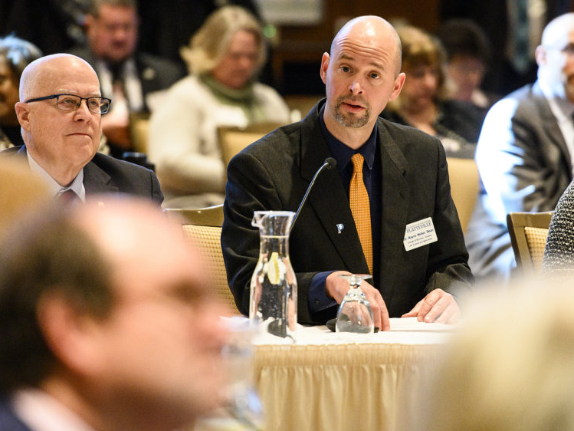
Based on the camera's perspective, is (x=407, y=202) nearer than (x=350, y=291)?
No

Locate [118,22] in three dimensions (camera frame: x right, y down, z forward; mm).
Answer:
(-920, -1052, 10667)

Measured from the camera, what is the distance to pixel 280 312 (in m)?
4.48

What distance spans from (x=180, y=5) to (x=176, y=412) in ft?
38.7

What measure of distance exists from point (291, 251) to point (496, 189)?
3.18m

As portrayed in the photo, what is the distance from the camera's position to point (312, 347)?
4.40 m

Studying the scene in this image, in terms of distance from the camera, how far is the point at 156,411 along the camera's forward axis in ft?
6.06

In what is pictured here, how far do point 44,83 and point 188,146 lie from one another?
11.3 ft

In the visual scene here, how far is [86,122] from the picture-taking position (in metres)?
5.76

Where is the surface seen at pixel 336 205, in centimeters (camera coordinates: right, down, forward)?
(14, -3, 554)

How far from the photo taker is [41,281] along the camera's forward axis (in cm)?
178

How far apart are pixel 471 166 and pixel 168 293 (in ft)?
18.2

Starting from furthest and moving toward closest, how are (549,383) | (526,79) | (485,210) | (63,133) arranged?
1. (526,79)
2. (485,210)
3. (63,133)
4. (549,383)

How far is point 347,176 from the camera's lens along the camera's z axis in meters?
5.74

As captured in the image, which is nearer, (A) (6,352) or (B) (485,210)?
(A) (6,352)

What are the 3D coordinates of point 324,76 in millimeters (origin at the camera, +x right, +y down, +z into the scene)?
(117, -434, 6091)

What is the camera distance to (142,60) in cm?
1112

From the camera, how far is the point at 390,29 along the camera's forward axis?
5.97m

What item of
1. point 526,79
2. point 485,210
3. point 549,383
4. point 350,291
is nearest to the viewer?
point 549,383

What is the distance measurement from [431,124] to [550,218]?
3.39 metres

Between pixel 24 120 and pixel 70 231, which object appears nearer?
pixel 70 231

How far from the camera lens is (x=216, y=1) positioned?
44.9ft

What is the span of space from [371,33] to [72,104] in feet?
3.01
